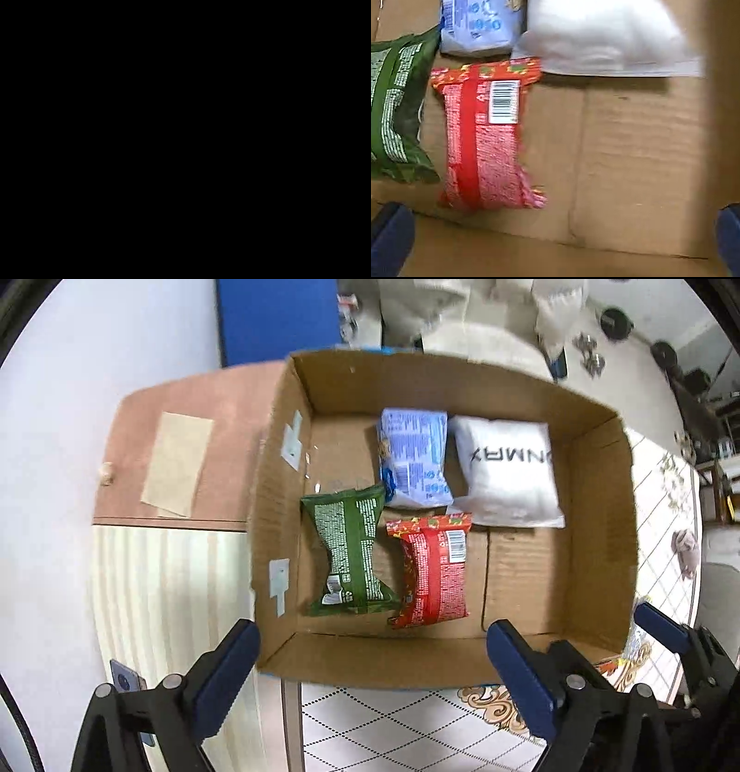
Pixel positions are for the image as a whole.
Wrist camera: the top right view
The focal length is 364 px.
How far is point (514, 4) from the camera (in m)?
0.253
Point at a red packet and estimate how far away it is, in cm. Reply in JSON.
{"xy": [486, 141], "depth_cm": 23.5}
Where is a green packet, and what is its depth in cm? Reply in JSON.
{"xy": [392, 109], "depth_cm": 23.5}
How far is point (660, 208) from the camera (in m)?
0.244
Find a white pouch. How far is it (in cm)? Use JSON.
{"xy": [599, 10], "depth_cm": 21.3}
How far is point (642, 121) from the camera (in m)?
0.255
